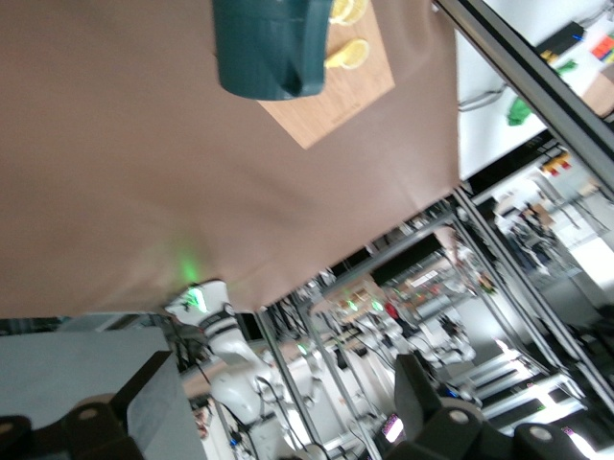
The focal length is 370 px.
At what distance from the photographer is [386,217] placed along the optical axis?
1623mm

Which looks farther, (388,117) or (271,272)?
(271,272)

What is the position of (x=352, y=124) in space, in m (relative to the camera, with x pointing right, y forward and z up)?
(0.101, 0.876, 0.259)

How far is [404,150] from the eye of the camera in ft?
3.724

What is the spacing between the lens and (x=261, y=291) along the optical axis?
1.707 meters

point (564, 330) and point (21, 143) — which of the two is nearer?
point (21, 143)

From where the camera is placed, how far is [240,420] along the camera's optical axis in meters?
1.131

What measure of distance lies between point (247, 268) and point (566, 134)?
1.079 metres

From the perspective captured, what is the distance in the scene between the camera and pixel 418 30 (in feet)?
2.273

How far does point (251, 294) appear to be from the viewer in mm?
1678

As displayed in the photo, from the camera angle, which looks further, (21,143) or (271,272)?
(271,272)

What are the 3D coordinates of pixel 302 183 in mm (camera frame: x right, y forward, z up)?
(-20, 1008, 137)

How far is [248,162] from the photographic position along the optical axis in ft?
2.661

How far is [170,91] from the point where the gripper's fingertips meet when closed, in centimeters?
52.8

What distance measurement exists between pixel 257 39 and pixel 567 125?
18.38 inches

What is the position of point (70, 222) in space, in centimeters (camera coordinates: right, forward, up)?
(-45.7, 70.4, 2.1)

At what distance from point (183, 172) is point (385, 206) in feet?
3.095

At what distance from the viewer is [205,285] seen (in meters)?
1.274

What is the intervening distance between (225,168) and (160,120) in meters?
0.204

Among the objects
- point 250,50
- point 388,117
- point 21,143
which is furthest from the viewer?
point 388,117

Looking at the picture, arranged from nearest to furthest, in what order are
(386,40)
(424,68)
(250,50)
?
(250,50)
(386,40)
(424,68)

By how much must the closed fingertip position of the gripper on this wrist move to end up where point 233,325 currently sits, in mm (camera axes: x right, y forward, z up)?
(-247, 1090, -246)

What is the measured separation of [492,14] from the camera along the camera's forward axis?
1.880 feet

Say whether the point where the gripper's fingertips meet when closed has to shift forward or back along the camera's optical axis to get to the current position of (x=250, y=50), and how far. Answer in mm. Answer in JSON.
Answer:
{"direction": "forward", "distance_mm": 82}

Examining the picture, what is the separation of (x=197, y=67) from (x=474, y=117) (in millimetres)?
931

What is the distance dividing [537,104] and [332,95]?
356mm

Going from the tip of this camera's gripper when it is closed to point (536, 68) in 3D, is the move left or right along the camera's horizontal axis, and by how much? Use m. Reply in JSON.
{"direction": "right", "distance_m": 0.337}
